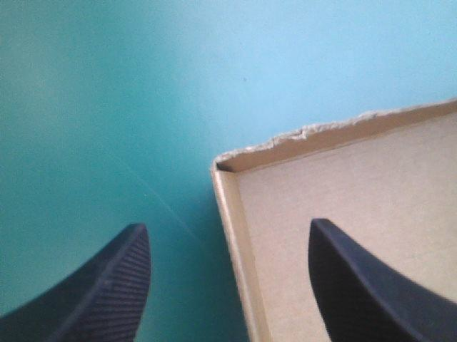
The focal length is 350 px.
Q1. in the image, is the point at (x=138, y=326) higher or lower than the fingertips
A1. Lower

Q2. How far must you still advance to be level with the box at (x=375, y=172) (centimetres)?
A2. 13.2 cm

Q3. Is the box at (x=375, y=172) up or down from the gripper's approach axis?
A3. Down

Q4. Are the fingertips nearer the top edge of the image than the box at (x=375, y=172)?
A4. No

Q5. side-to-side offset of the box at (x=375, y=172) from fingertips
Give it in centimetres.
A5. Right by 10.7 cm

